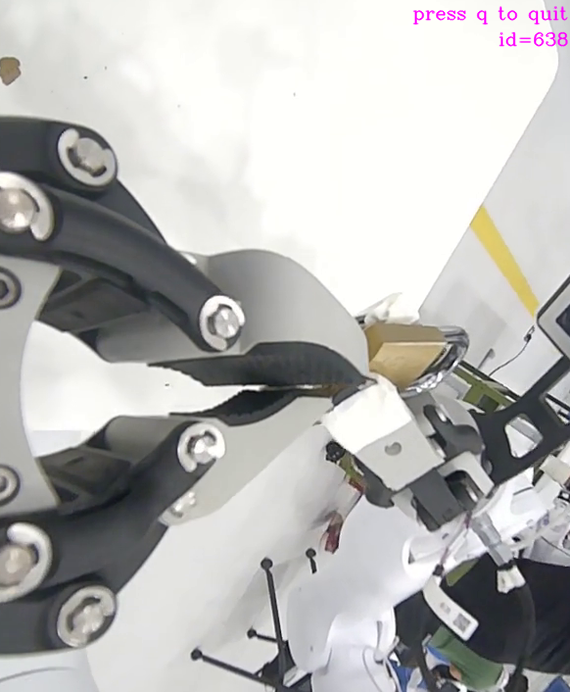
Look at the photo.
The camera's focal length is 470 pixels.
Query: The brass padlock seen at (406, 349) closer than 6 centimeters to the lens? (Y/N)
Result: N
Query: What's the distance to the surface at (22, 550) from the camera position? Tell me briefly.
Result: Roughly 6.1 centimeters.
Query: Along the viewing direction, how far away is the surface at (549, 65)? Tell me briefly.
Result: Roughly 59.5 centimeters from the viewpoint.
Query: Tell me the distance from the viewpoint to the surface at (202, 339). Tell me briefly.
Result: I'd say 8.6 centimeters.
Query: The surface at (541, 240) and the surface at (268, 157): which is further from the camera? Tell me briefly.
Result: Farther: the surface at (541, 240)
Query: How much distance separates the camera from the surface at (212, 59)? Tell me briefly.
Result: I'd estimate 33.9 centimeters.
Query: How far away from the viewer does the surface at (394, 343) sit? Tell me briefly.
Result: I'd say 13.6 centimeters.
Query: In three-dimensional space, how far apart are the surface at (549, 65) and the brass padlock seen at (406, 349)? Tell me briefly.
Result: I'd say 65.5 centimeters.
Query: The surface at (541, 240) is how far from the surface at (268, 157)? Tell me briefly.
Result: Looks like 263.9 centimeters.
